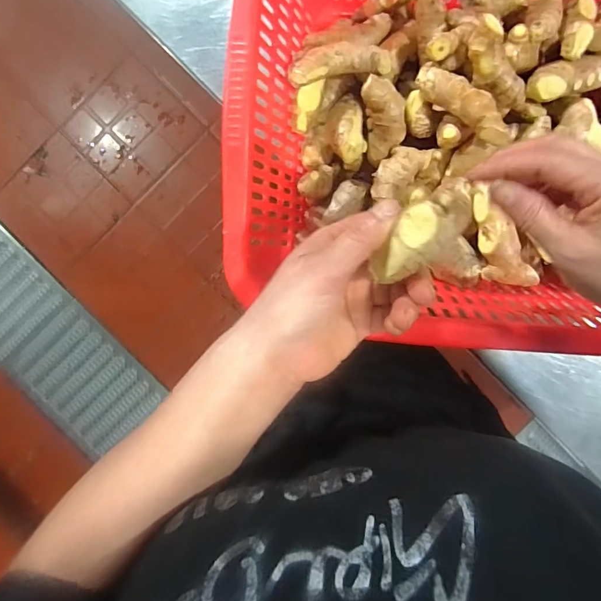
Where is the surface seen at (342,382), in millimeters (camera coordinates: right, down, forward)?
(40, 74, 425)

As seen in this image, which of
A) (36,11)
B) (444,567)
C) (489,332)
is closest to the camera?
(444,567)

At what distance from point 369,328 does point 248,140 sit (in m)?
0.162

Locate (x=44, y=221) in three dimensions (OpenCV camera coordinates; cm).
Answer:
(-74.2, -23.9, 136.9)

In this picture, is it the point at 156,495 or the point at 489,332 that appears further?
the point at 489,332

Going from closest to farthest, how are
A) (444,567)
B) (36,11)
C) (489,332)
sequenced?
(444,567)
(489,332)
(36,11)

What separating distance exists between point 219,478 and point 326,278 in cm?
13.9

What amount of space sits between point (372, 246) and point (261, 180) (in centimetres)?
14.7

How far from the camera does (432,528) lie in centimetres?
22.7

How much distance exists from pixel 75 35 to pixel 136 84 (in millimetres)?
229

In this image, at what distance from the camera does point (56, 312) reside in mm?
1373

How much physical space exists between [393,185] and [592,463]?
34.7 cm

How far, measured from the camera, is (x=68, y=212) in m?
1.358

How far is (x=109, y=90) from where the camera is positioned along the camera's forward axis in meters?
1.283

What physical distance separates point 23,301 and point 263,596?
1.436 m

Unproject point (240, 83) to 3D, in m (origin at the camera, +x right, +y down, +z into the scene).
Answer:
(-0.042, -0.155, 0.313)

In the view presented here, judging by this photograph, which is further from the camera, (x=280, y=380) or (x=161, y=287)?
(x=161, y=287)

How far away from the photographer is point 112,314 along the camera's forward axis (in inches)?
54.26

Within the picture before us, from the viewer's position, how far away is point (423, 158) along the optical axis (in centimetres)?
38.4

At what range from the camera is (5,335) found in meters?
1.419

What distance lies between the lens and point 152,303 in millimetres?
1402

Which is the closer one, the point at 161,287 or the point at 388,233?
the point at 388,233

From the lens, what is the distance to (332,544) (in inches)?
9.22
